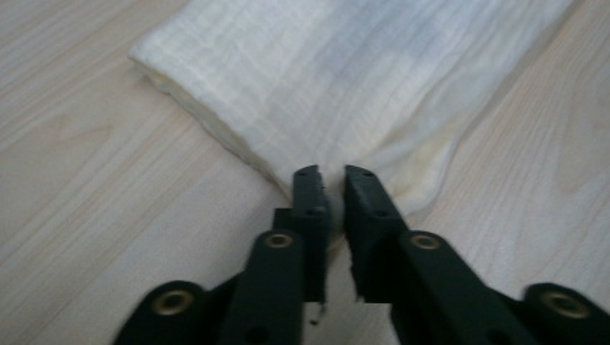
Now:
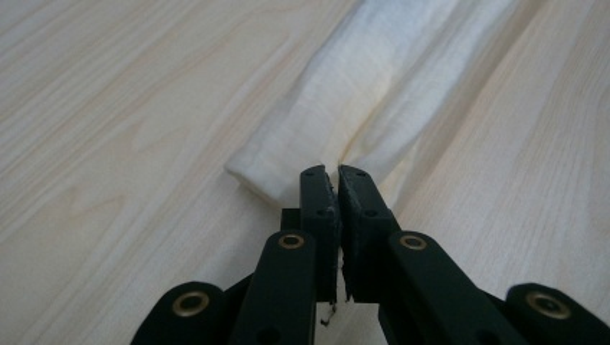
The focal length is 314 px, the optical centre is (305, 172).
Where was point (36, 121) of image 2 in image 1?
[31, 52]
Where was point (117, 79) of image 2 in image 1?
[114, 20]
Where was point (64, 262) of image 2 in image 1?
[48, 184]
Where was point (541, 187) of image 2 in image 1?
[516, 147]
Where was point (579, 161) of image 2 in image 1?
[555, 126]
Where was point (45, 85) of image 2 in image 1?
[42, 20]
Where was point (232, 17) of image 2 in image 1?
out of view
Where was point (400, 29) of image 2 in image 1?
out of view
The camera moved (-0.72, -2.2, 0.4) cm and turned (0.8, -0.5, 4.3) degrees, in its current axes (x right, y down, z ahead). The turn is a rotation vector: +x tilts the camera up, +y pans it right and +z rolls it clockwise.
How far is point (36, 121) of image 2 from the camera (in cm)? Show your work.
Match in image 1: (31, 52)
Lens distortion: small
Corrected for the turn = (31, 52) rotated by (-0.8, 0.5, -4.3) degrees = (29, 78)
Parallax in y = 78 − 121 = -43 px
Pixels from centre = 78 − 172 = -94 px
Depth = (focal length × move down − pixels from centre × move ahead) / parallax = (314 × (-2.2) − (-94) × 0.4) / (-43) = (-690.8 − (-37.6)) / (-43) = -653.2 / (-43) = 15.2 cm
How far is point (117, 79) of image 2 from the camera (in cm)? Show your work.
Match in image 1: (114, 20)
Lens distortion: small
Corrected for the turn = (114, 20) rotated by (-0.8, 0.5, -4.3) degrees = (108, 41)
Parallax in y = 41 − 79 = -38 px
Pixels from centre = 41 − 172 = -131 px
Depth = (focal length × move down − pixels from centre × move ahead) / parallax = (314 × (-2.2) − (-131) × 0.4) / (-38) = (-690.8 − (-52.4)) / (-38) = -638.4 / (-38) = 16.8 cm
